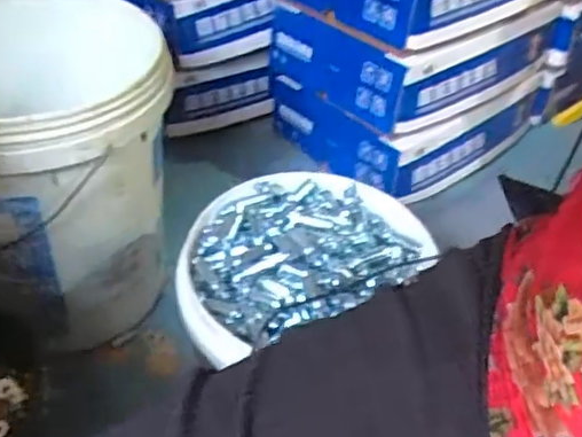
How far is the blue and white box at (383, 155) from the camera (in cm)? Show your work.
Edges: (275, 124), (530, 126)
Physical span: about 46.5 cm
Apparent span = sqrt((530 - 275)^2 + (126 - 124)^2) = 255 px
Focal length: about 670 px
Distance = focal length * physical span / apparent span = 670 * 46.5 / 255 = 122.2 cm
